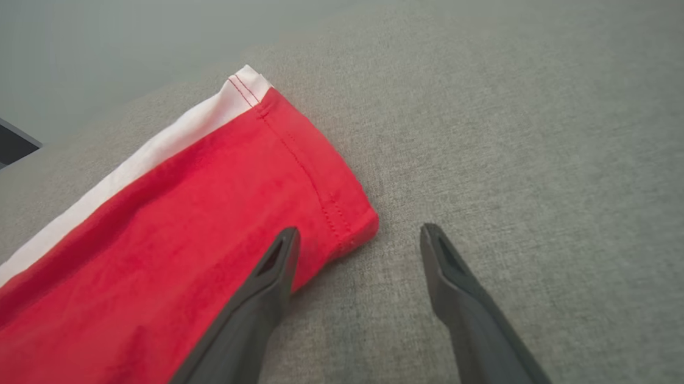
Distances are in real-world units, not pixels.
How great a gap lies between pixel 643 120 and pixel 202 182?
0.672 ft

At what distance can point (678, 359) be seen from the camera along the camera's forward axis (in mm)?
70

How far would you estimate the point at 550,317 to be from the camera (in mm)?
87

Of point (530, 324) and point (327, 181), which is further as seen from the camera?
point (327, 181)

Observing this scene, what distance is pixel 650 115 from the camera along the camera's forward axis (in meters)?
0.108

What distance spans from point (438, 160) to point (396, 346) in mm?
78

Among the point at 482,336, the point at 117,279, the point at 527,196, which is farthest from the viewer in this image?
the point at 117,279

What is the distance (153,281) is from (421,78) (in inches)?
6.74

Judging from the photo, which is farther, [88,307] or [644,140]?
[88,307]

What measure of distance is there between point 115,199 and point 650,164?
24.6cm

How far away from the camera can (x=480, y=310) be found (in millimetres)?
69

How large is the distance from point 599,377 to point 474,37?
0.169m

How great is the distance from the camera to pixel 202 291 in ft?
0.423

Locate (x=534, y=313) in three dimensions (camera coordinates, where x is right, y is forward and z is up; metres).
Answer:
(0.060, 0.089, -0.038)

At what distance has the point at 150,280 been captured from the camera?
0.481 feet

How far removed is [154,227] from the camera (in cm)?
16.5

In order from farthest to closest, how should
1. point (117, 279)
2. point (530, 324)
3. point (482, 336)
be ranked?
point (117, 279) → point (530, 324) → point (482, 336)

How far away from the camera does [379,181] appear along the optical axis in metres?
0.138

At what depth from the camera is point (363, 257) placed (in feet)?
0.397

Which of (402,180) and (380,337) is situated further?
(402,180)

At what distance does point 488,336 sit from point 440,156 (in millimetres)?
86

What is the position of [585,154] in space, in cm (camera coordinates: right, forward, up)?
(9.2, 10.9, 1.4)

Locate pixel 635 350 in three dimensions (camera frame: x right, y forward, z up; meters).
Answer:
(0.082, 0.075, -0.044)
